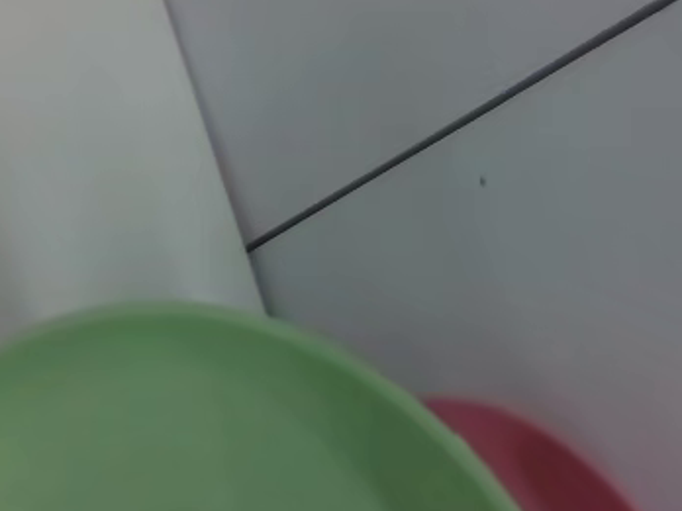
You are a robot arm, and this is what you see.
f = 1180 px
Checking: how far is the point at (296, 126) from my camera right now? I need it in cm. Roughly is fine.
~51 cm
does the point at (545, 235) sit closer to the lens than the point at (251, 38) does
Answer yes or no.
yes
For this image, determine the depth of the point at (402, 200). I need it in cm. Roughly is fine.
~47 cm
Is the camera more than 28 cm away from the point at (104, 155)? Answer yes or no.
yes
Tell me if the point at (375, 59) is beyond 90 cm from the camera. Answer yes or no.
no
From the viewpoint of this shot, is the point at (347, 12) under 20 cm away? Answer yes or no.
no
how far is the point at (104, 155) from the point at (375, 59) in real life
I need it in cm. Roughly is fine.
~13 cm
